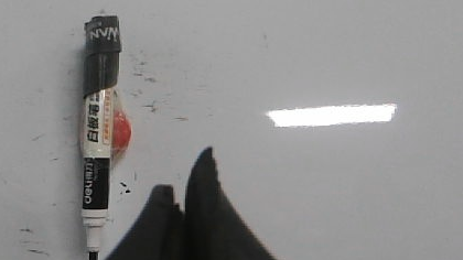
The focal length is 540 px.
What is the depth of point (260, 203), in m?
0.324
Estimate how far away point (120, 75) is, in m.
0.330
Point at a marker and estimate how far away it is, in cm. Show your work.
Pixel: (104, 46)
Edge pixels: (82, 139), (112, 140)
Apparent size = sqrt((112 - 82)^2 + (140 - 139)^2) = 30 px
Actual size ≈ 1.6 cm
Depth = focal length * actual size / apparent size = 540 * 1.6 / 30 = 28.8 cm
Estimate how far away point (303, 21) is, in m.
0.335
